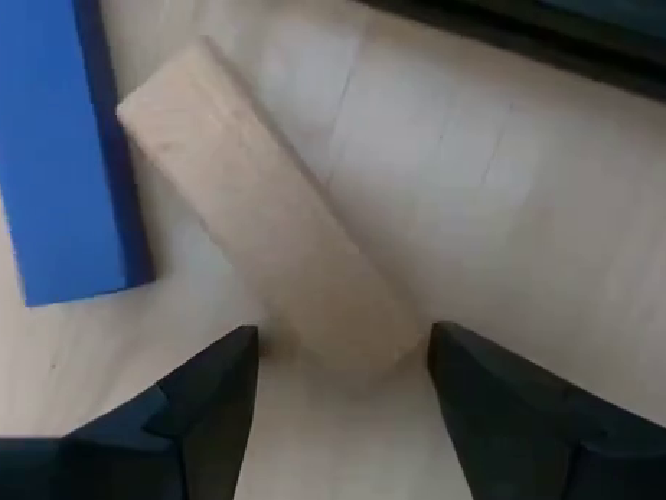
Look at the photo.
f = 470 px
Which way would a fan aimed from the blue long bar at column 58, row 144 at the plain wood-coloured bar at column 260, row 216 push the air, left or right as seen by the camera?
right
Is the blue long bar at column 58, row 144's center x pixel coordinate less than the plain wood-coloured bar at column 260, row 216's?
yes
